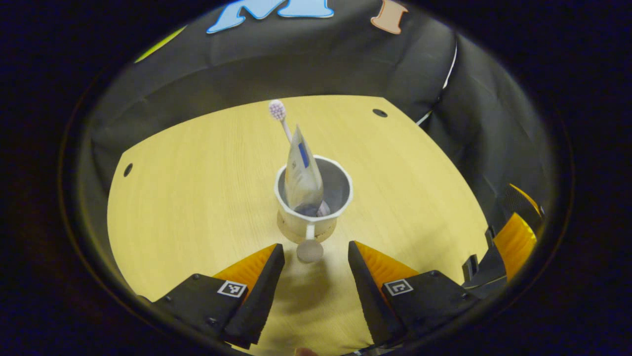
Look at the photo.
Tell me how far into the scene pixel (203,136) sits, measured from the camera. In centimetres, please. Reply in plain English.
Seen from the camera, pixel (203,136) lies at a depth of 34.0cm.
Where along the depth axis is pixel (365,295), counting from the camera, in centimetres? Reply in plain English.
Pixel (365,295) appears at a camera distance of 7.6cm.
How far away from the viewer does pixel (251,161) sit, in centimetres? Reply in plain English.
Seen from the camera, pixel (251,161) lies at a depth of 31.8cm.
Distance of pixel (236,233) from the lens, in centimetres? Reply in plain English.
From the viewpoint of this photo, pixel (236,233) is 23.8cm away.
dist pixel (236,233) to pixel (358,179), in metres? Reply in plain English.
The real-world distance between pixel (236,233) and pixel (358,179) is approximately 0.266m.
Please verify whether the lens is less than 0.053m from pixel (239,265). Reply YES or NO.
NO
